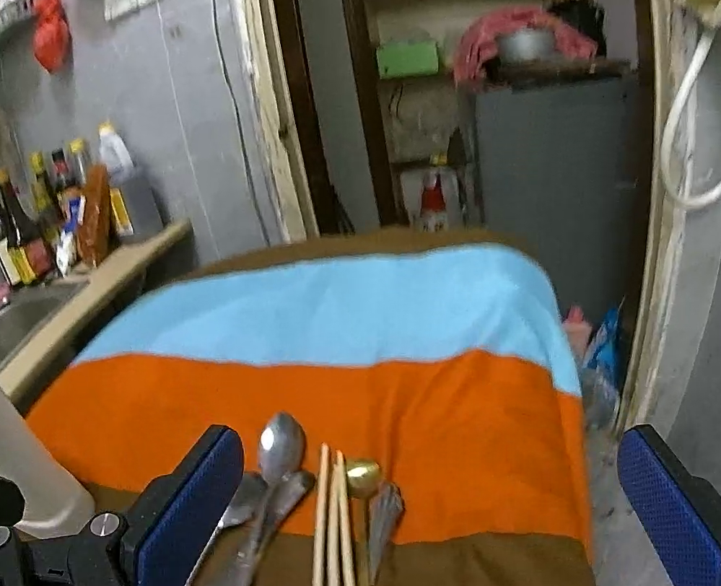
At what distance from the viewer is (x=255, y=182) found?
0.807m

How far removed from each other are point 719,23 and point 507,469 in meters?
0.621

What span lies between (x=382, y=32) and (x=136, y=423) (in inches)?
75.45

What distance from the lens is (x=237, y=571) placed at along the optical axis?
21.8 cm

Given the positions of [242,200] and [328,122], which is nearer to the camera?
[242,200]

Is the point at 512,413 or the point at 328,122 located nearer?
the point at 512,413

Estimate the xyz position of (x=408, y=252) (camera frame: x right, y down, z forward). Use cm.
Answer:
(5.1, -4.4, 48.0)

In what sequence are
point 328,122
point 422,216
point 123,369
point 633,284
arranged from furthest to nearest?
point 328,122, point 422,216, point 633,284, point 123,369

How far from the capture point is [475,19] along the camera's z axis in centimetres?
164.0

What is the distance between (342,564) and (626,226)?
1.162m

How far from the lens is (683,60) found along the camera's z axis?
50.8 cm

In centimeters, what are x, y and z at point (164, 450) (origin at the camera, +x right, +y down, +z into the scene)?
(-16.4, 12.5, 32.1)

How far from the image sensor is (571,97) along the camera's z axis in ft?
2.995

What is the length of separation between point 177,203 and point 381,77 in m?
1.322

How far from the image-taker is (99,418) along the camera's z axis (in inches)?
14.28

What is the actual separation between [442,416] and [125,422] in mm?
282

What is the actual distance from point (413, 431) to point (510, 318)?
13.8 cm

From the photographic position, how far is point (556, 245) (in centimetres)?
111.2

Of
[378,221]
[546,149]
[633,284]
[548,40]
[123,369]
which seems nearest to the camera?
[123,369]

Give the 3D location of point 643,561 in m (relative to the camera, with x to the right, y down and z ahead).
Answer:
(0.605, 0.606, 0.702)

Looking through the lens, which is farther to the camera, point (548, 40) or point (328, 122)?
point (328, 122)

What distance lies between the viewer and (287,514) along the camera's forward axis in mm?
256

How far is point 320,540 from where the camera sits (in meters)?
0.228
